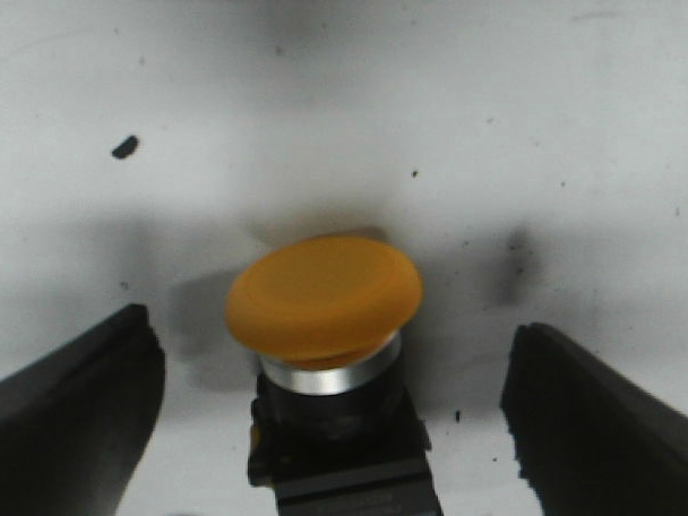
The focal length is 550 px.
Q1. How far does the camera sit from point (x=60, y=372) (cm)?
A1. Approximately 8.1 centimetres.

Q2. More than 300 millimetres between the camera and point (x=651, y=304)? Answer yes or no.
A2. No

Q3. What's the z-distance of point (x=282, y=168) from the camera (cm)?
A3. It's roughly 11.8 centimetres from the lens.

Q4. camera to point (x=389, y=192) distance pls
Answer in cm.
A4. Around 12.2 centimetres.

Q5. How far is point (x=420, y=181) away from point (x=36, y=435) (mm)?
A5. approx 84 millimetres

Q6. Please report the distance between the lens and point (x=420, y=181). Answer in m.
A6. Around 0.122 metres.

